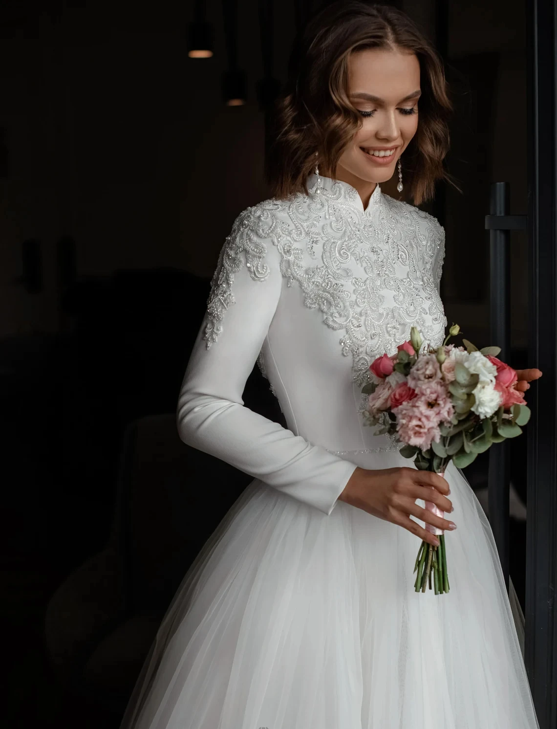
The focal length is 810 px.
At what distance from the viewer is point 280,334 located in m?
1.51

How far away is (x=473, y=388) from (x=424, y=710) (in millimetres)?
539

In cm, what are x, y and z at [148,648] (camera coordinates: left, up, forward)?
(34, -74, 211)

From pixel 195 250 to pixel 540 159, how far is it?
0.96 m

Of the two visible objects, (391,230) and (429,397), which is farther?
(391,230)

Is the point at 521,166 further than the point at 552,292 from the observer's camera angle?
Yes

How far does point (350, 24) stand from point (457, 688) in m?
1.19

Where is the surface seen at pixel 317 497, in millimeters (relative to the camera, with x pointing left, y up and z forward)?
(-68, -228, 1388)

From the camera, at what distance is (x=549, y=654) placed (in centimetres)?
161

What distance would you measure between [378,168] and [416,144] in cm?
21

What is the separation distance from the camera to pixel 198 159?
2.17m

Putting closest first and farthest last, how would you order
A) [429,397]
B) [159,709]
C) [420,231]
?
[429,397] → [159,709] → [420,231]

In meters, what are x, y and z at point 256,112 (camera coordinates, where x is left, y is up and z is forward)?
(0.06, 0.67, 2.15)

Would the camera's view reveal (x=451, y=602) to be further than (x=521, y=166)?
No

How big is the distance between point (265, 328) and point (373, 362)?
216mm

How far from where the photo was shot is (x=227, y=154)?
2.17 metres

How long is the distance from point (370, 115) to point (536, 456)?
739 mm

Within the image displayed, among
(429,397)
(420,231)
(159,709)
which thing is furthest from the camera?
(420,231)

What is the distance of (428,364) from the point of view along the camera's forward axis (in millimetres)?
1229

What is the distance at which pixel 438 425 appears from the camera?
123 cm

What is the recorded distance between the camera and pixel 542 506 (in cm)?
161

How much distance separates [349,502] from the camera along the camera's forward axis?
1391 mm

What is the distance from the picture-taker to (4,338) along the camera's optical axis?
2.17m
